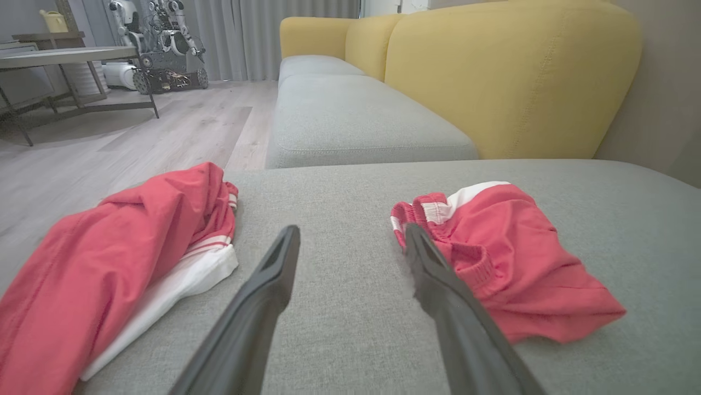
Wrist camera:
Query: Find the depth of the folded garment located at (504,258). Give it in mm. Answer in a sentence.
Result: The distance between the lens and the folded garment located at (504,258) is 209 mm.
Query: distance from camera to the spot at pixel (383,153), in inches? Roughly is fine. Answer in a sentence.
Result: The spot at pixel (383,153) lies at roughly 26 in from the camera.
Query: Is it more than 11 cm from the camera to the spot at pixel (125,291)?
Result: yes
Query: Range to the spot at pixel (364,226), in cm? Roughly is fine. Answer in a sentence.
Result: The spot at pixel (364,226) appears at a camera distance of 31 cm.
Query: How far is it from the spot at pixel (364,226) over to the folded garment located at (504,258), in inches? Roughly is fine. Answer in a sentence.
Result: The folded garment located at (504,258) lies at a distance from the spot at pixel (364,226) of about 6 in.
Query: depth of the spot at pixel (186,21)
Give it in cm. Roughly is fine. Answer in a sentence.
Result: The estimated depth of the spot at pixel (186,21) from the camera is 289 cm.
